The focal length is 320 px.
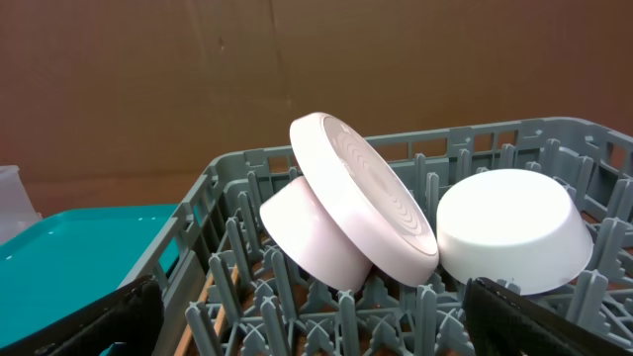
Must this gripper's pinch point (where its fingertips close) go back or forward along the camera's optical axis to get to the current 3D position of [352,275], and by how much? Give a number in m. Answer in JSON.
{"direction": "forward", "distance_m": 0.165}

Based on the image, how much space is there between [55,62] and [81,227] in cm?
33.9

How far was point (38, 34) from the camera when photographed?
0.592 meters

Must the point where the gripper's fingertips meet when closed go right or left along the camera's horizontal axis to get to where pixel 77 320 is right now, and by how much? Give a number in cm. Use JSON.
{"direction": "left", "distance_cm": 4.8}

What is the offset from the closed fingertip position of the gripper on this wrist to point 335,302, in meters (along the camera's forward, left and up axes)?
(0.209, -0.021, -0.084)

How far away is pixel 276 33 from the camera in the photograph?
540 millimetres

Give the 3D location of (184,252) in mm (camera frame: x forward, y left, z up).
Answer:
(320, 129, -76)

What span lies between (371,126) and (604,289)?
16.82 inches

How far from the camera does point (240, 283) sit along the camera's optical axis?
339 mm

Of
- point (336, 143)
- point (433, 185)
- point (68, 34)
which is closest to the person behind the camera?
point (336, 143)

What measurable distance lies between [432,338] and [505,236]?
90 mm

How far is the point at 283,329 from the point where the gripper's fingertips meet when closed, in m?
0.152

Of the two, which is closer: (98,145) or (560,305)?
(560,305)

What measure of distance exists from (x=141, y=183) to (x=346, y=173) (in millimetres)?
631

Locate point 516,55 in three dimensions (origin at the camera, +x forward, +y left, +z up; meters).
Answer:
(0.514, -0.328, 0.196)

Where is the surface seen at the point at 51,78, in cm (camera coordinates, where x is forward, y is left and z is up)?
(62.8, 51.8, 19.4)

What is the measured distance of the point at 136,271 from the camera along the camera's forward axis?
0.245 m

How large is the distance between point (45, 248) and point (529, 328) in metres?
0.611

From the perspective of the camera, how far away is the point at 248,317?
298mm

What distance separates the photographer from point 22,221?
0.530 m

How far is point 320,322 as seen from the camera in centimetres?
26.7

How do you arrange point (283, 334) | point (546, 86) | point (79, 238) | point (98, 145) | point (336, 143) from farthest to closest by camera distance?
point (98, 145)
point (546, 86)
point (79, 238)
point (336, 143)
point (283, 334)

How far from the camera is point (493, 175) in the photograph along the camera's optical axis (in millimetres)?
292

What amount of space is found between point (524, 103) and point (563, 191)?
0.365 meters

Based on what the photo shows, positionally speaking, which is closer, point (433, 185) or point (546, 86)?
point (433, 185)

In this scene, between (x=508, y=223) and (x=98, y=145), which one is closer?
(x=508, y=223)

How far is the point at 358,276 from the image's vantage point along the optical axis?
0.266 metres
